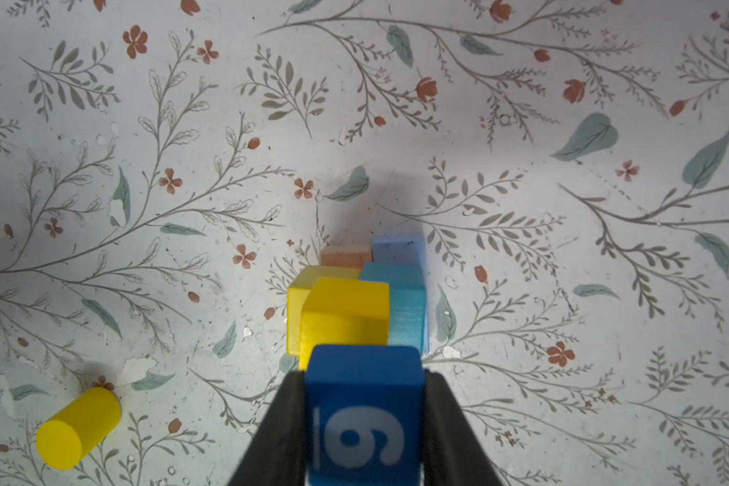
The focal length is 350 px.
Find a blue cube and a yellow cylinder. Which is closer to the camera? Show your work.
Blue cube: at (363, 381), depth: about 8.4 cm
Yellow cylinder: at (82, 423), depth: about 21.1 cm
Depths: 8.4 < 21.1
Closer: blue cube
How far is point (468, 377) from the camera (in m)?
0.209
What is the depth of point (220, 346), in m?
0.223
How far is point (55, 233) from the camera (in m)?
0.227
